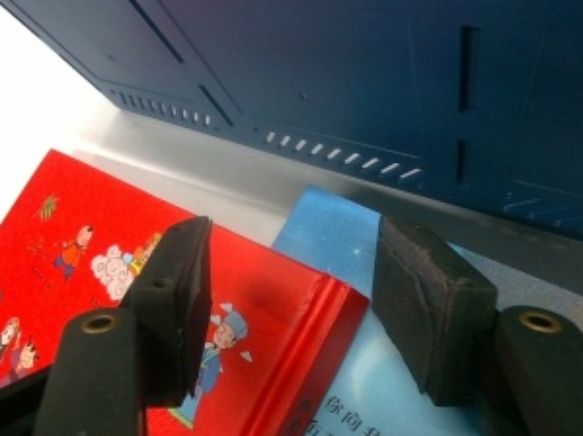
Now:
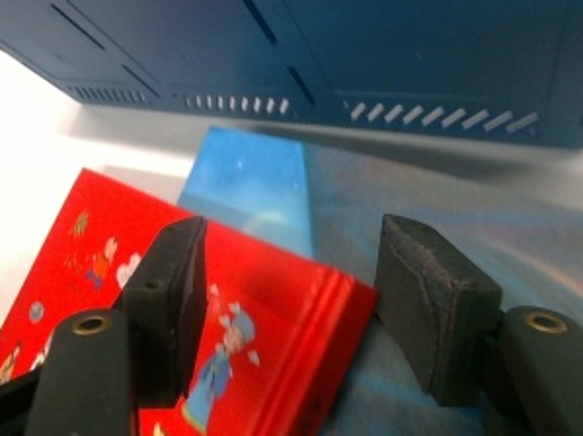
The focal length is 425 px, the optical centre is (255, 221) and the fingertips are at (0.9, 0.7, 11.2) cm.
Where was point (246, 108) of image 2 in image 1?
[351, 163]
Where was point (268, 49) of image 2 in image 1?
[445, 115]
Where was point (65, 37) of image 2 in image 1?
[130, 40]
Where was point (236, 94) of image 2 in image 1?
[348, 148]
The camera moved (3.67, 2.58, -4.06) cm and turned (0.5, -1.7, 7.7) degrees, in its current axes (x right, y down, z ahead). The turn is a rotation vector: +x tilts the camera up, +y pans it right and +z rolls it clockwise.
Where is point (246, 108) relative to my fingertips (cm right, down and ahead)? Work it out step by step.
In image 1: (351, 163)
Lens distortion: small
Corrected for the turn = (351, 163) rotated by (-0.5, 1.7, -7.7) degrees = (356, 153)
Disparity in x = 356 - 246 = 110 px
Pixels from centre = 356 - 255 = 101 px
Depth = (focal length * move right - pixels from centre * move ahead) / disparity = (425 * 3.67 - 101 * (-4.06)) / 110 = (1559.75 - (-410.06)) / 110 = 1969.81 / 110 = 17.9 cm
Right of the camera = (x - centre x) * depth / focal length = (246 - 255) * 17.9 / 425 = -0.4 cm
Down from the camera = (y - centre y) * depth / focal length = (108 - 221) * 17.9 / 425 = -4.8 cm
Offset = (right, down, depth) - fingertips = (-0.4, -4.8, 17.9) - (0.9, 0.7, 11.2) = (-1.3, -5.5, 6.7) cm
If I closed now, would that point be between the fingertips? no
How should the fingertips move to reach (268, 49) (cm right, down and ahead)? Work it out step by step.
In image 1: (445, 115)
Lens distortion: small
Corrected for the turn = (445, 115) rotated by (-0.5, 1.7, -7.7) degrees = (444, 92)
Disparity in x = 444 - 268 = 176 px
Pixels from centre = 444 - 255 = 189 px
Depth = (focal length * move right - pixels from centre * move ahead) / disparity = (425 * 3.67 - 189 * (-4.06)) / 176 = (1559.75 - (-767.34)) / 176 = 2327.09 / 176 = 13.2 cm
Right of the camera = (x - centre x) * depth / focal length = (268 - 255) * 13.2 / 425 = 0.4 cm
Down from the camera = (y - centre y) * depth / focal length = (49 - 221) * 13.2 / 425 = -5.3 cm
Offset = (right, down, depth) - fingertips = (0.4, -5.3, 13.2) - (0.9, 0.7, 11.2) = (-0.5, -6.0, 2.0) cm
If I closed now, would that point be between the fingertips? no
